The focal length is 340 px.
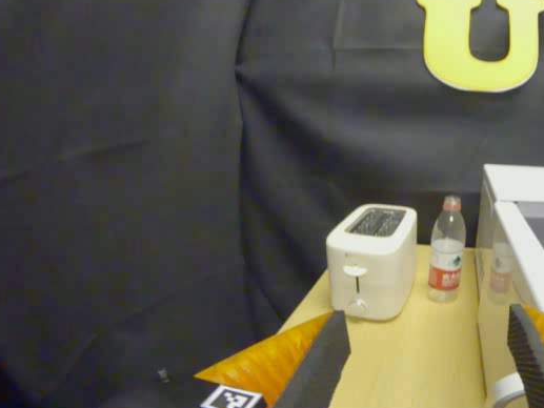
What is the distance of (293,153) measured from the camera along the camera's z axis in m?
0.90

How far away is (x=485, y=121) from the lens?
0.67 meters

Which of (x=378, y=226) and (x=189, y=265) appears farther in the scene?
(x=189, y=265)

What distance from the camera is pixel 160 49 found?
27.00 inches

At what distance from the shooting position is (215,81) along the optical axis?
32.16 inches

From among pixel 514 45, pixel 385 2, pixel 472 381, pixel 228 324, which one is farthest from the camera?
pixel 228 324

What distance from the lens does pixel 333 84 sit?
799 millimetres

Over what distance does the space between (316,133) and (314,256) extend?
0.39 metres

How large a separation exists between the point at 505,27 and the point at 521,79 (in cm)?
17.2

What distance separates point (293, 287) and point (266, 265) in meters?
0.11

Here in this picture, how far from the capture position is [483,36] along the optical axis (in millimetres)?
622

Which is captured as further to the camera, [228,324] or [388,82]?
[228,324]

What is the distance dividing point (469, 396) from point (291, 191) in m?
0.71

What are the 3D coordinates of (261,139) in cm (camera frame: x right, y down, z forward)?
(-3.5, -19.4, 91.2)

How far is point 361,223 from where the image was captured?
598 mm

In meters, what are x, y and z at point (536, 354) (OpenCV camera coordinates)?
(0.082, 0.066, 0.080)

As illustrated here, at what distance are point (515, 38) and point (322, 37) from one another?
51.0 cm

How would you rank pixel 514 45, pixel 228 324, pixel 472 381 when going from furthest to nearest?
pixel 228 324, pixel 514 45, pixel 472 381

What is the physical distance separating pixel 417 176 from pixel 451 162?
96 millimetres

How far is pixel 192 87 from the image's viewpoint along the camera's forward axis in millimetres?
773

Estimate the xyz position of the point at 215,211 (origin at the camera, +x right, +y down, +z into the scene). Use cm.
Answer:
(-15.3, 2.5, 88.4)

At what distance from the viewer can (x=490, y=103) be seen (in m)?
0.65

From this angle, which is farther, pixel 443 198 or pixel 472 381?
pixel 443 198
